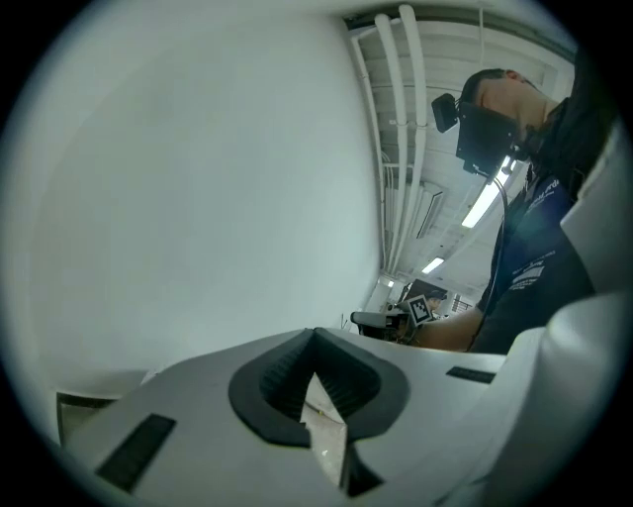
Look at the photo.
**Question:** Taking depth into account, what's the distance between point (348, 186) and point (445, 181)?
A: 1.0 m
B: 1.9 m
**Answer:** B

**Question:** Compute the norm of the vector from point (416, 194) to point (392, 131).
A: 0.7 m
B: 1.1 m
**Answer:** B

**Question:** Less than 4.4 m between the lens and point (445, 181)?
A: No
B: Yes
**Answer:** B

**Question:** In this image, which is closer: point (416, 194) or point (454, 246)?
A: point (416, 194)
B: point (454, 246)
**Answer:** A

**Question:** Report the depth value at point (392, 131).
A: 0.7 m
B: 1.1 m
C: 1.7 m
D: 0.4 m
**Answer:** C

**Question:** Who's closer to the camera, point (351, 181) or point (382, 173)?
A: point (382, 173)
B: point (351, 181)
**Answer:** B

